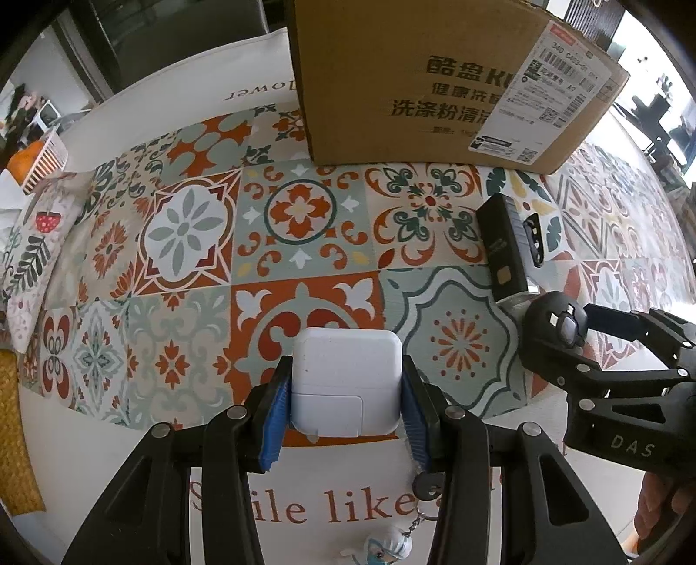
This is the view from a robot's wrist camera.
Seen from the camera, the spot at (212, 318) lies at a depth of 0.15 metres.
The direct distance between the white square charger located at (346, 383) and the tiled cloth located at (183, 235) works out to 0.16 metres.
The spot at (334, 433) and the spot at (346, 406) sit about 0.01 metres from each other.
